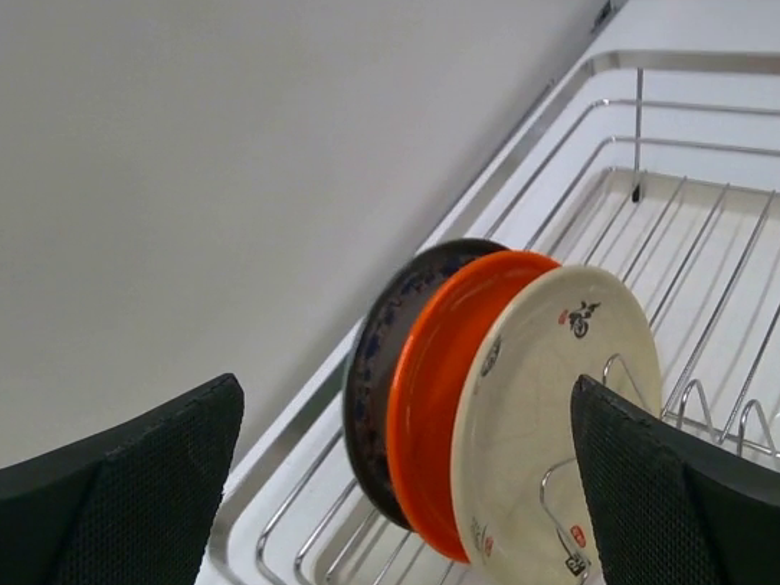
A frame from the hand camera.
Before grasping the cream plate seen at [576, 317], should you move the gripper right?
yes
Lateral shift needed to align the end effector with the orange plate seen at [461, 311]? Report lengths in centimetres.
Looks like 2.1 centimetres to the right.
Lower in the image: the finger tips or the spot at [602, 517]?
The spot at [602, 517] is lower in the image.
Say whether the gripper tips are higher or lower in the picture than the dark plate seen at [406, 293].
The gripper tips are lower in the picture.
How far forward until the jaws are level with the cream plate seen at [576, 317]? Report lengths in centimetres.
About 8.9 centimetres.
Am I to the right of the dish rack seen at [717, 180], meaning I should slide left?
no
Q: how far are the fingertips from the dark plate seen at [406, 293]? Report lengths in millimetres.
Distance is 107 millimetres.
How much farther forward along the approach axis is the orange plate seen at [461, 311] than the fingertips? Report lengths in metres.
Around 0.075 metres forward.
